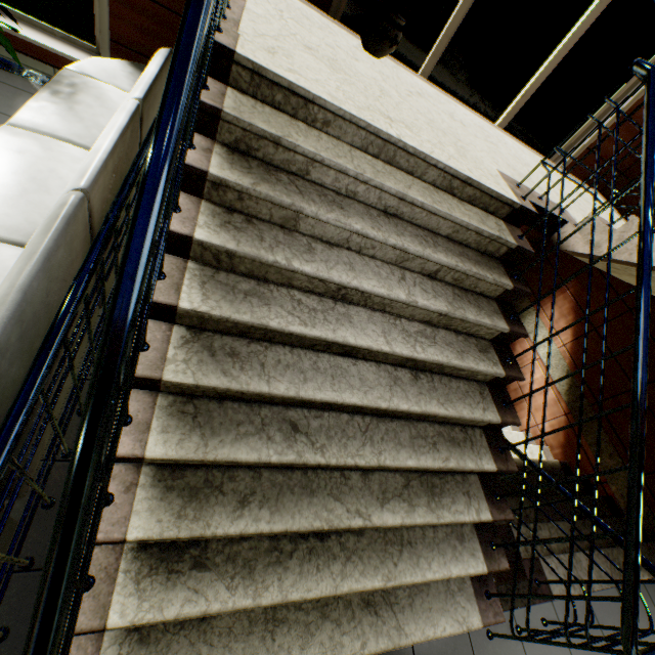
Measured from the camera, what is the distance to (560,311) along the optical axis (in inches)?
220

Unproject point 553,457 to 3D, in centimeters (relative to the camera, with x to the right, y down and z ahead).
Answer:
(360, 208, 523)

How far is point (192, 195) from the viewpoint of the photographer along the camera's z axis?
1.72m

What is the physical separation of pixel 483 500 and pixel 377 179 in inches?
91.7

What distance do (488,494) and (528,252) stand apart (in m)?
1.89

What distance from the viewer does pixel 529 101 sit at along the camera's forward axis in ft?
14.4

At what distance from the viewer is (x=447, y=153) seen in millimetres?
2473

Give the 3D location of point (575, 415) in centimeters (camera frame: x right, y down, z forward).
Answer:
(382, 135, 505)

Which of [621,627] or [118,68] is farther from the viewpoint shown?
[118,68]

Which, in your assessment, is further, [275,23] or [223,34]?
[275,23]

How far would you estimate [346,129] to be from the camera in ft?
6.76

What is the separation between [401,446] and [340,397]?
578 millimetres

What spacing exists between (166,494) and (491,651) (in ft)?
8.37

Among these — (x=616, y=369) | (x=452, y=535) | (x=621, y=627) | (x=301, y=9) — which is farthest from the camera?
(x=616, y=369)

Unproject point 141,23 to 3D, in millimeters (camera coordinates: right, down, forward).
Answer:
(-1885, -3090, 3324)

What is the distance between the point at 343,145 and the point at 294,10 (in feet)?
5.80

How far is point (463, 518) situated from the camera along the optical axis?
86.2 inches

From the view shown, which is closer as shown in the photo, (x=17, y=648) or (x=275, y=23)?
(x=17, y=648)

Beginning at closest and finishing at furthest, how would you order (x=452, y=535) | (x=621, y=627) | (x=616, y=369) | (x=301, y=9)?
(x=621, y=627)
(x=452, y=535)
(x=301, y=9)
(x=616, y=369)

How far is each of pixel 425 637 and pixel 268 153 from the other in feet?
9.97

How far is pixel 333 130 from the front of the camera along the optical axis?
2059 mm

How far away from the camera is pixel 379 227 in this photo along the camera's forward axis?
207 cm

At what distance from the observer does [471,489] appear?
7.73ft
